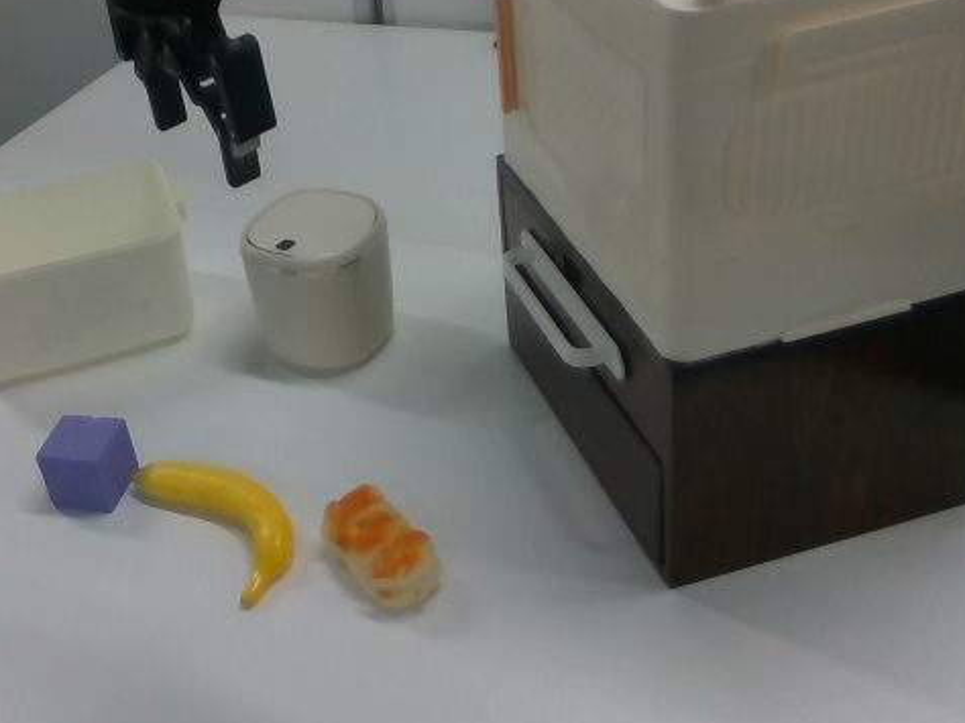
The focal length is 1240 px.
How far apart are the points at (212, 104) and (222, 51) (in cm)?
4.7
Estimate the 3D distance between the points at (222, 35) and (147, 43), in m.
0.062
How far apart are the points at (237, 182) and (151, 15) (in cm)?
11.8
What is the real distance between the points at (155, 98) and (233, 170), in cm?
9.3
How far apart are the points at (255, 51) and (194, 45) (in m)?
0.039
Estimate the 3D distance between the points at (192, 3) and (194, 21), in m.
0.011
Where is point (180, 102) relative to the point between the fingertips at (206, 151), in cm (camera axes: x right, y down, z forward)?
-2.0, -3.5, 2.3
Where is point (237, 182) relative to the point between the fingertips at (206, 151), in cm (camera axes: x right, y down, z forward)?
2.3, 2.3, -3.8
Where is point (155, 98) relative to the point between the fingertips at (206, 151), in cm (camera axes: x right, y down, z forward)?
-3.4, -3.6, 1.0
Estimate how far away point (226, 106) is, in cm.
71.1
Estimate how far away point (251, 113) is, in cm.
73.0
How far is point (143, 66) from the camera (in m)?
0.776
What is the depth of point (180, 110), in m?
0.827
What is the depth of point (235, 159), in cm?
75.2
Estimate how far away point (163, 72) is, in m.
0.805
